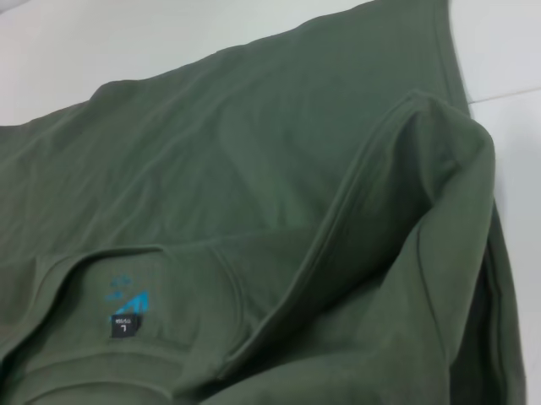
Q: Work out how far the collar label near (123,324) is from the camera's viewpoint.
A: 31.9 centimeters
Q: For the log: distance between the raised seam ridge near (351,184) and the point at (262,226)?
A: 6.3 centimeters
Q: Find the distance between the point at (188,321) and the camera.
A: 30.0 centimeters
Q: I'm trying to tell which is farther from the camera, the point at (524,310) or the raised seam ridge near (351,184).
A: the raised seam ridge near (351,184)
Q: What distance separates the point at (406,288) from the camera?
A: 25.5 centimeters
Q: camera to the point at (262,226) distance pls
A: 32.7 centimeters
